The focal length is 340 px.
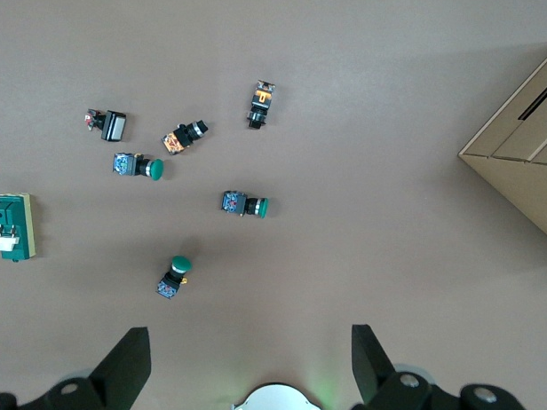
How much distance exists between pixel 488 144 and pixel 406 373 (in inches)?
21.63

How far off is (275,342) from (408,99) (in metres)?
0.524

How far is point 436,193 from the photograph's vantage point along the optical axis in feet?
2.044

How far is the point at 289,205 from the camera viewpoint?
2.078 feet

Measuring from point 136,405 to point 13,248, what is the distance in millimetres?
413

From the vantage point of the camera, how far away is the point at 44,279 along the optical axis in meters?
0.676

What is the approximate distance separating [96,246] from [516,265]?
2.646 ft

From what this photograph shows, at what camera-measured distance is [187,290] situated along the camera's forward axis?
2.211 feet

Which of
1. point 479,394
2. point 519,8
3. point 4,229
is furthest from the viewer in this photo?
point 4,229

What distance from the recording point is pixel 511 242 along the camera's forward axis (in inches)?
25.22

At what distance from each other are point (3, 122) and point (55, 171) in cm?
12.0

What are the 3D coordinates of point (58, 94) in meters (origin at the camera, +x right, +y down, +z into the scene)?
(-0.377, -0.194, 0.598)

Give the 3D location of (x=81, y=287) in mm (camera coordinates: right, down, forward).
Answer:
(-382, 163, 677)

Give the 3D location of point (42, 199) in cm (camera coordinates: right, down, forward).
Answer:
(-43.3, -1.1, 63.8)

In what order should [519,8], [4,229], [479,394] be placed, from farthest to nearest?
[4,229], [519,8], [479,394]

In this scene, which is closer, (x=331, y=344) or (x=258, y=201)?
(x=258, y=201)

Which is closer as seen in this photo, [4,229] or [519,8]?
[519,8]

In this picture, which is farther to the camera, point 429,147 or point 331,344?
point 331,344

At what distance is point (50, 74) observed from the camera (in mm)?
591

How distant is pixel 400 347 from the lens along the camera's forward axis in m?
0.691

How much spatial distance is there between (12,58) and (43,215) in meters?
0.278

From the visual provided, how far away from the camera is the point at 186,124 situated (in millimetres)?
605

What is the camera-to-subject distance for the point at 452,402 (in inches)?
3.96
